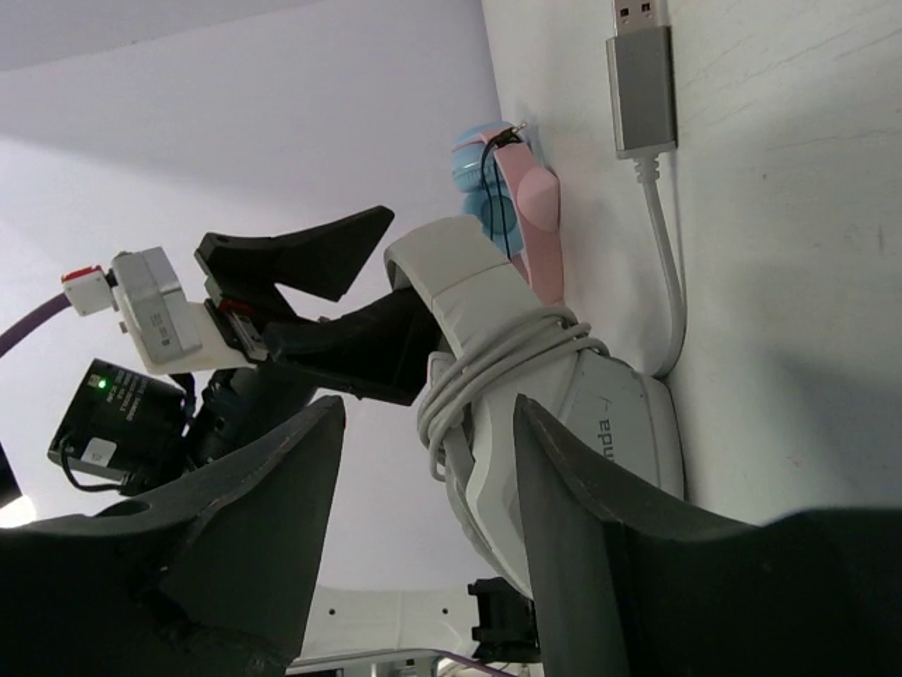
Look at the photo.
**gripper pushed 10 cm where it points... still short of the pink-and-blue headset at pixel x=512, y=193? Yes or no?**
yes

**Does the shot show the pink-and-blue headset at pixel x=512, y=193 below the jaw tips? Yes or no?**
No.

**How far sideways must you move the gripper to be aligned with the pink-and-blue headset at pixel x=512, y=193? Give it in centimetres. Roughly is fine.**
5 cm right or so.

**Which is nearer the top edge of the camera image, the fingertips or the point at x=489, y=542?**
The fingertips are closer to the top edge than the point at x=489, y=542.

